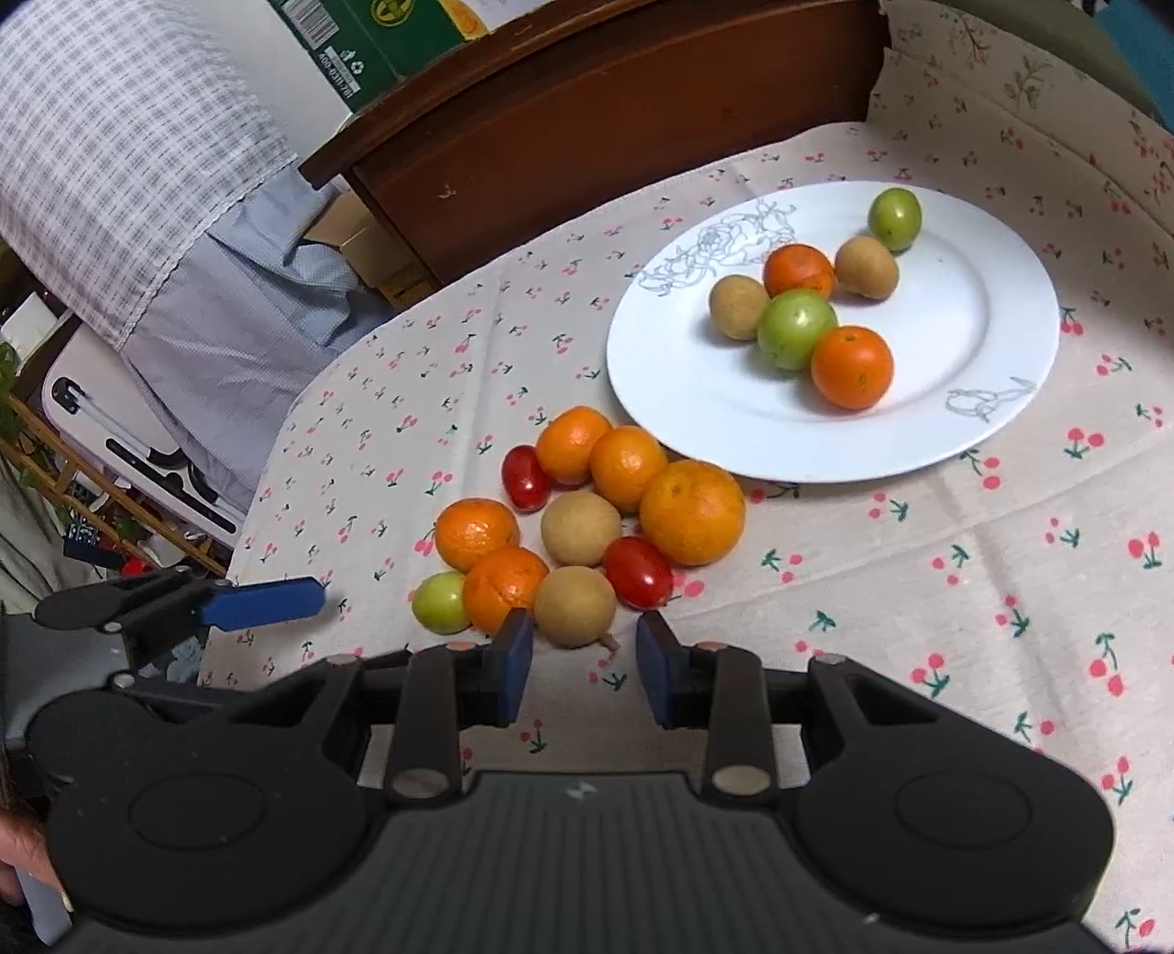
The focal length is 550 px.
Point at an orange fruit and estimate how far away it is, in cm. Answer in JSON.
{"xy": [690, 508], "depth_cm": 16.4}
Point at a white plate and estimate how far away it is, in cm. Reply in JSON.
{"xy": [968, 323], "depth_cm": 17.0}
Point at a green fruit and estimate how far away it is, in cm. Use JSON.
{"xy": [797, 319], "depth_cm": 18.3}
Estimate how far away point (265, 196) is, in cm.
52.2
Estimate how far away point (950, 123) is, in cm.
21.6
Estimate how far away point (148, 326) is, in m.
0.500
